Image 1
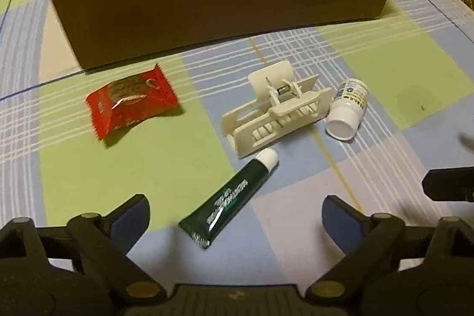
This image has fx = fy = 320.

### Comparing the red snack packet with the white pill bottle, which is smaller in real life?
the white pill bottle

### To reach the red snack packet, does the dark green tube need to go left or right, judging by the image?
left

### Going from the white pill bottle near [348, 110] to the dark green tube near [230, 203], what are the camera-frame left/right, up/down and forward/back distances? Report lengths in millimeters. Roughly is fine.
left 88 mm, down 61 mm and back 26 mm

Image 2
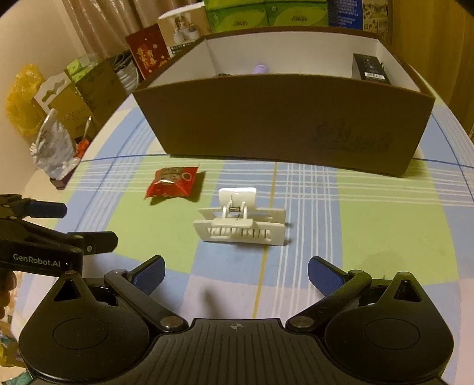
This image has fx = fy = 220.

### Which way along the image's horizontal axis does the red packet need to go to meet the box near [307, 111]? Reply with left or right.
right

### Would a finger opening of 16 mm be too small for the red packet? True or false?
true

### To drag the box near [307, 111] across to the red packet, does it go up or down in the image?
down

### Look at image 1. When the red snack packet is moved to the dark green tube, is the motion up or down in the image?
down

